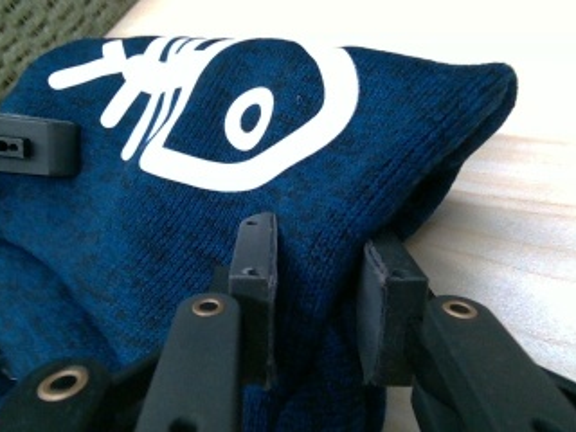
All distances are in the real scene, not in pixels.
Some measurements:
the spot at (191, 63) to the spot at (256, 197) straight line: 71 mm
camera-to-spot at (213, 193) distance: 107 mm
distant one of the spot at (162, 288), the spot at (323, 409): the spot at (162, 288)
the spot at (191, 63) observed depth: 140 mm
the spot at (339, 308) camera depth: 89 mm
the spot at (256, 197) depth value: 97 mm
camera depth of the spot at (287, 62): 111 mm
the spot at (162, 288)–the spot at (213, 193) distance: 29 mm
